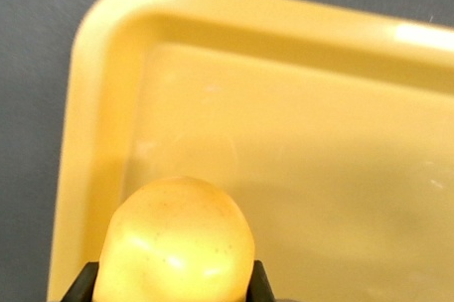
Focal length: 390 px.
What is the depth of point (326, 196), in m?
0.198
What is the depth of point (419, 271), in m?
0.203
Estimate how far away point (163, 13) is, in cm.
16.2
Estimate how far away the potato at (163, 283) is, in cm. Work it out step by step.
Real size: about 5.3 cm
Endpoints: (97, 274), (245, 295)
Size in pixels = sqrt((245 - 97)^2 + (295 - 274)^2) = 149 px
Depth = focal length * real size / size in pixels = 390 * 5.3 / 149 = 13.9 cm
